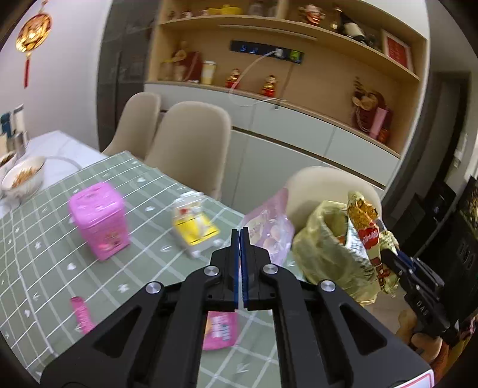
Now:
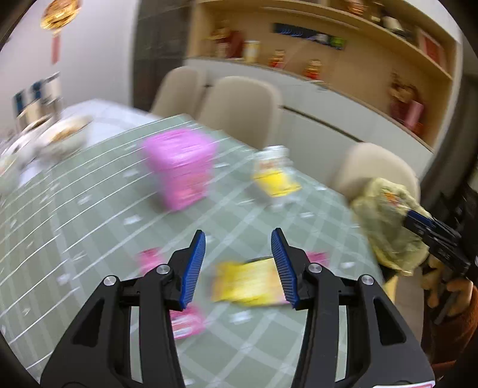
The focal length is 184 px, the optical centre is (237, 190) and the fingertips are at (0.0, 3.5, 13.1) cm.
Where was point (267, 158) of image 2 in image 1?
[186, 203]
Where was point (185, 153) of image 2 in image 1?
[98, 212]
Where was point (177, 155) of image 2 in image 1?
[91, 215]
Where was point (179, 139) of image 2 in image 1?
[95, 197]
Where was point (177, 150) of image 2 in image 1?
[92, 209]
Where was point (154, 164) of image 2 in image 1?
[77, 222]
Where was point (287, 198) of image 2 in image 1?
[205, 242]
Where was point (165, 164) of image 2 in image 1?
[81, 224]
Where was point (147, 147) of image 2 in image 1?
[71, 205]
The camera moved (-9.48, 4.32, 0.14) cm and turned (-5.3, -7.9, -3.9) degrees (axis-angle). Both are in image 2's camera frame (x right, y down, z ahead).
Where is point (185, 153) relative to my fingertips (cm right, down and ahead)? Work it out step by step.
In image 1: (98, 212)
Lens distortion: too large to triangulate
Depth by eye: about 19.9 cm
Right of the camera: about -5.9 cm
Down from the camera: about -4.2 cm
From the fingertips = (right, down, depth) - fingertips = (-5.9, -4.2, 19.9) - (0.0, 3.5, 13.1) = (-5.9, -7.7, 6.8) cm
Is that point where the fingertips would close? no
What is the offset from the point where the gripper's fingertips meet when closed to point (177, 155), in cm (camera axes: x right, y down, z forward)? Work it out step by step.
In image 1: (91, 215)
Lens distortion: too large to triangulate
Depth by eye: about 19.5 cm
Right of the camera: about -6.8 cm
Down from the camera: about -3.9 cm
From the fingertips = (right, down, depth) - fingertips = (-6.8, -3.9, 19.5) - (0.0, 3.5, 13.1) = (-6.8, -7.4, 6.4) cm
Is that point where the fingertips would close? no
